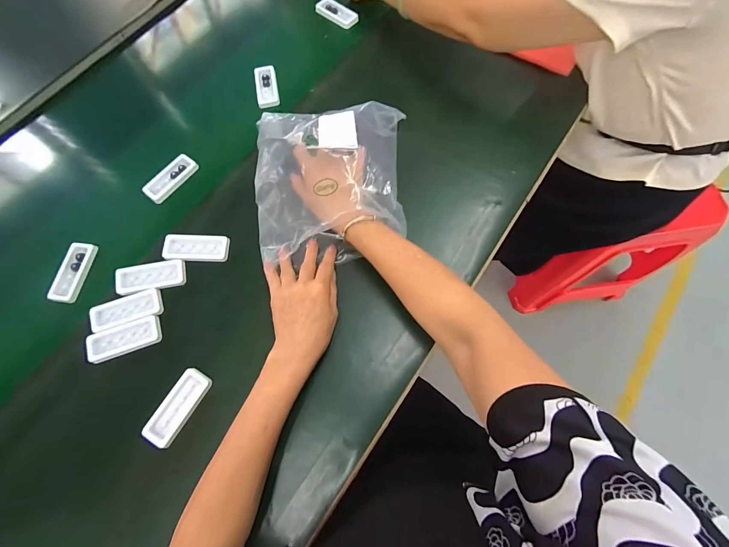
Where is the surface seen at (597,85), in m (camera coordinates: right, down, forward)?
(0.368, -0.297, 0.532)

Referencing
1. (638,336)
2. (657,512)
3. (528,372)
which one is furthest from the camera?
(638,336)

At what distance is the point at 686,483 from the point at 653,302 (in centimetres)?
126.8

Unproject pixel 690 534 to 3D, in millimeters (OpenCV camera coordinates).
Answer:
(149, 119, 153)

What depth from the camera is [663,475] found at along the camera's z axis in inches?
7.52

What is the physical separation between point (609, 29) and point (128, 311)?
71.1 cm

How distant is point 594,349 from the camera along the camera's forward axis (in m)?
1.194

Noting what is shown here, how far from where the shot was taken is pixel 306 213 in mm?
488

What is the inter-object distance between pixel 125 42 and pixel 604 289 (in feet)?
4.945

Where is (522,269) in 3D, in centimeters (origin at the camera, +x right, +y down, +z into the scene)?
(47.7, -1.4, 101.8)

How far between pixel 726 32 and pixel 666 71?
0.061 meters

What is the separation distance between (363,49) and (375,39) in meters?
0.039

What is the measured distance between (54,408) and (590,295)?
144.2 cm

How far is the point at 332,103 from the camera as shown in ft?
1.893

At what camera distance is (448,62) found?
62.5 centimetres

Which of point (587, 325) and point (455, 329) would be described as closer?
point (455, 329)

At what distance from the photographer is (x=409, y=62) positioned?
64.0cm

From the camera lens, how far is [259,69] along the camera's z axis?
59.8 cm

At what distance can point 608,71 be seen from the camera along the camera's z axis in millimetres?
507

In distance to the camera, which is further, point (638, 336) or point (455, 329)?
point (638, 336)

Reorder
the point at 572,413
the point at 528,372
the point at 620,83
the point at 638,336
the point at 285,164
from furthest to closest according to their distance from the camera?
the point at 638,336, the point at 620,83, the point at 285,164, the point at 528,372, the point at 572,413

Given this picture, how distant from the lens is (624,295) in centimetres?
116.6

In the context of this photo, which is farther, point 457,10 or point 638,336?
point 638,336
